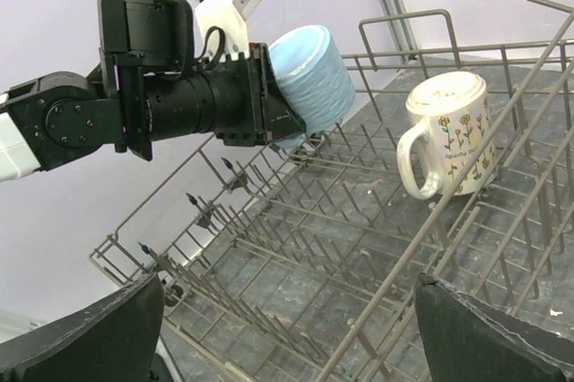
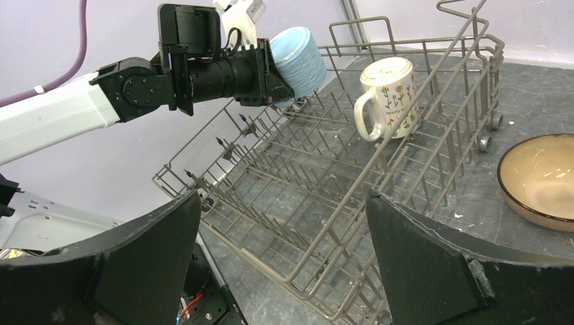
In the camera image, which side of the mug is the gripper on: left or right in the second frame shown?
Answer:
left
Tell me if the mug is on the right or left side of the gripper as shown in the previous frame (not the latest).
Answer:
right
